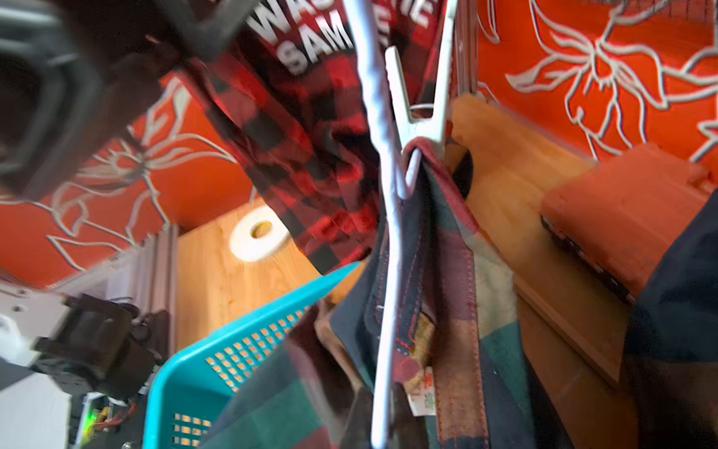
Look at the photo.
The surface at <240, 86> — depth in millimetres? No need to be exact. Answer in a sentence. The depth is 355mm.
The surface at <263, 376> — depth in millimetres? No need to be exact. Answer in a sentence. The depth is 234mm.
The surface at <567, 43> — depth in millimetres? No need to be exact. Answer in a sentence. The depth is 509mm.
